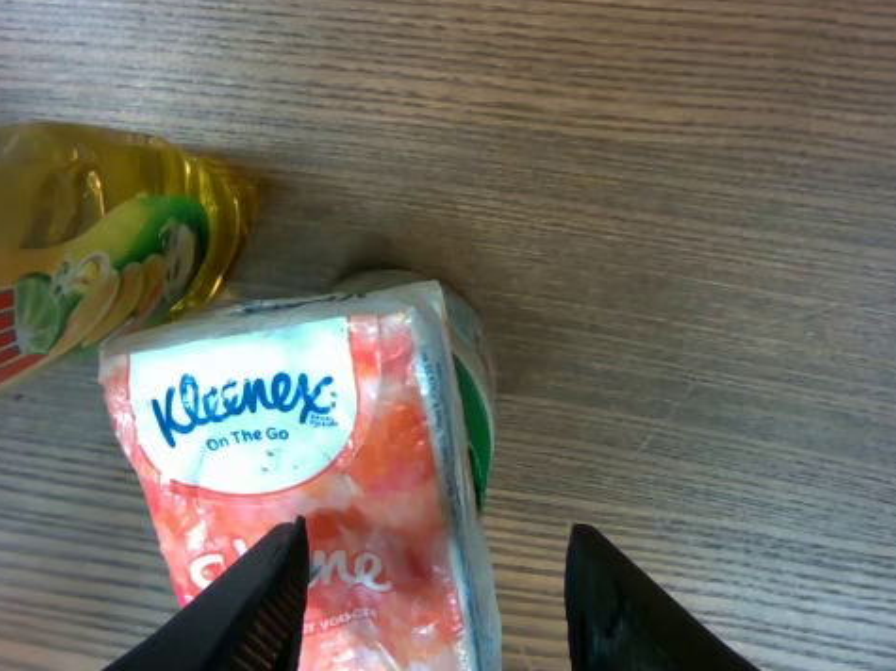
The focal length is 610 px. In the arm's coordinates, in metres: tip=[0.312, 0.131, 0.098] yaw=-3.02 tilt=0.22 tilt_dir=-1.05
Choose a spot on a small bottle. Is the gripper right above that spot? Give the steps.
Small bottle: pixel (40, 234)
Where the gripper would land: (434, 554)
Offset right in the image ≈ -0.078 m
Offset up in the image ≈ 0.047 m
Image right, in the arm's axes = (cos(yaw), sin(yaw)) = (cos(-3.02), sin(-3.02)) = (-0.993, -0.121)
Image up, in the arm's axes = (-sin(yaw), cos(yaw)) = (0.121, -0.993)
Move = offset right × image right + offset up × image up = -0.078 × (-0.993, -0.121) + 0.047 × (0.121, -0.993) = (0.083, -0.037) m
Target = tip + move = (0.312, 0.131) + (0.083, -0.037) = (0.395, 0.094) m
Length of the move = √(0.083² + (-0.037)²) = 0.091 m
Lined up (within 0.02 m)? 0.091 ≥ 0.02, so no
